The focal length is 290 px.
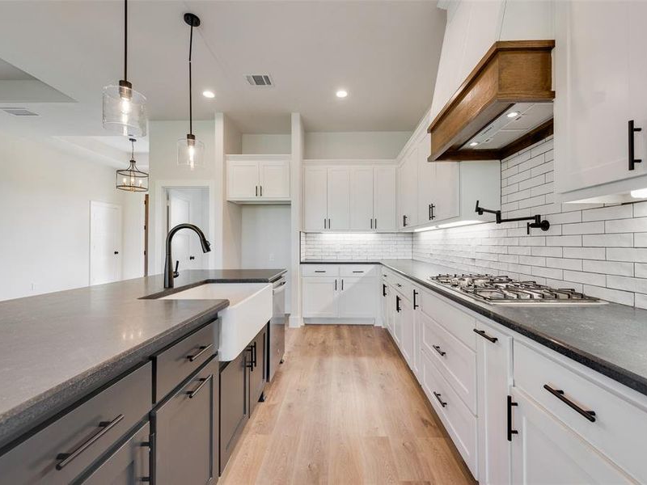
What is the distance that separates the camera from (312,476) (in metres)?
1.55

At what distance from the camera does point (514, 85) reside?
129cm

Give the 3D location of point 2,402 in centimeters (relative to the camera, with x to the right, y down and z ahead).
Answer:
(-55, 27, 52)

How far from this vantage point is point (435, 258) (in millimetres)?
3633

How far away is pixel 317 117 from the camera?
4.31m

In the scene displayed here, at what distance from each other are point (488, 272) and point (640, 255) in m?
1.23

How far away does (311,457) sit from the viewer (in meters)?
1.68

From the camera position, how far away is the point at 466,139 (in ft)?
6.07

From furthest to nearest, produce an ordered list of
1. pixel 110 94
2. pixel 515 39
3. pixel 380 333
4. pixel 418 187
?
1. pixel 380 333
2. pixel 418 187
3. pixel 110 94
4. pixel 515 39

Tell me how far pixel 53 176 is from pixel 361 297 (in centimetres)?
628

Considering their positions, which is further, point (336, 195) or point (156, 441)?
point (336, 195)

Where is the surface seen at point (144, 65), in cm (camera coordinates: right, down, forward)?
(-188, -186, 316)

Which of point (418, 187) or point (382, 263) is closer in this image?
point (418, 187)

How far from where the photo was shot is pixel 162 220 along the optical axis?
4.45m

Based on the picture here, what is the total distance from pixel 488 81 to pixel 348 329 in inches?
136

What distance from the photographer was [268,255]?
5.01 metres

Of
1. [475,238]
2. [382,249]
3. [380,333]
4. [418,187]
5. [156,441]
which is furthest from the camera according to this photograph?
[382,249]

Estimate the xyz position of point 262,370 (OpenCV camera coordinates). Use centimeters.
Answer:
(-46, 97, 222)

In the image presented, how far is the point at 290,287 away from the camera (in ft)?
14.4

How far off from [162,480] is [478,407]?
129cm

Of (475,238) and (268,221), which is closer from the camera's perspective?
(475,238)

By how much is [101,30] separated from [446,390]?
3973mm

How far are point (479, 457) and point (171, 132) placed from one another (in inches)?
203
